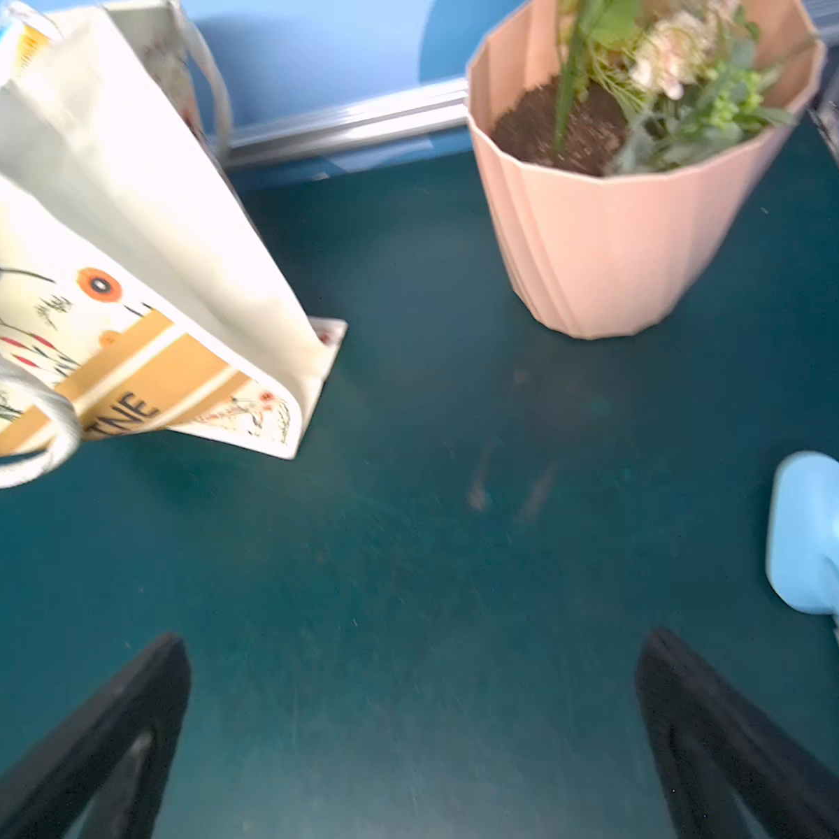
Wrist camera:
right shift needed to reach the pale blue trowel @ <833, 554>?
Yes.
What's the sideways correction so the jaws line up with the ribbed peach flowerpot @ <623, 239>, in cm?
13.4 right
From the camera, how far is the bag @ <109, 204>, in cm?
29.6
Aligning with the bag @ <109, 204>. Lateral correction? Vertical correction, in cm?
18.7 left / 5.7 up
Forward distance along the tool axis, fingertips to the pale blue trowel @ <833, 554>, in cm?
16.6
My hand camera: how far up or down to the ribbed peach flowerpot @ <623, 239> from my aim, in cm?
3.9 up
